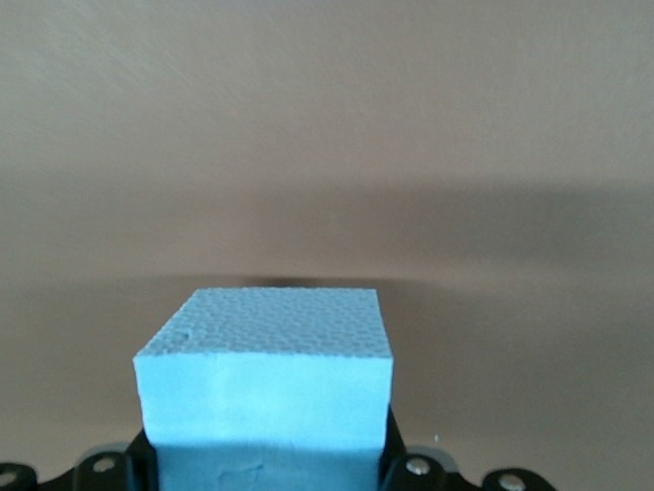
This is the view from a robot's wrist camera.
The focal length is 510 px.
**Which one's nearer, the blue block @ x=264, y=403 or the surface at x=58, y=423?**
The blue block @ x=264, y=403, it seems.

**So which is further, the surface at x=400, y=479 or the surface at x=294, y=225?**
The surface at x=294, y=225 is farther.

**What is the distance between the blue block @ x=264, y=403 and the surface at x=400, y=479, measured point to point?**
Close to 3.5 cm.

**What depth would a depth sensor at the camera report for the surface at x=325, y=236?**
About 20.2 cm.

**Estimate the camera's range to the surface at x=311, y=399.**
It's 12.1 cm away.

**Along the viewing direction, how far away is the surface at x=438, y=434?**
Looks like 22.1 cm.

